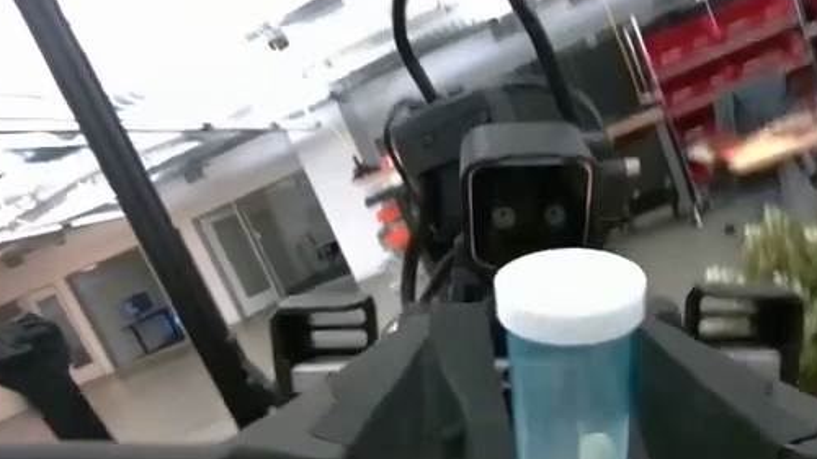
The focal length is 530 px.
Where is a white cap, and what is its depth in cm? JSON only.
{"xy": [572, 289], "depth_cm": 9.1}
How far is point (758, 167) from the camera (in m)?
2.155
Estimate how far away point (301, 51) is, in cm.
450.1
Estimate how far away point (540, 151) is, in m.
0.181
